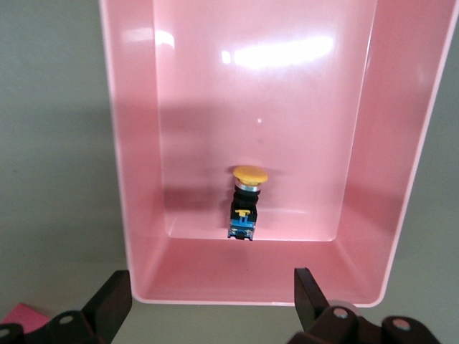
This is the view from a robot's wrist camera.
How far left or right should I steer the arm to line up with the shiny pink plastic tray seen at (311,91)? In centimetres, please.
Answer:
9.8 right
Along the line the hand is pointing, how far ahead of the fingertips does the shiny pink plastic tray seen at (311,91) lie? In centimetres, please.
Answer:
14.5
Which way, up or down in the wrist camera picture, should the jaws move so they point straight at the shiny pink plastic tray seen at (311,91)?
Answer:
up
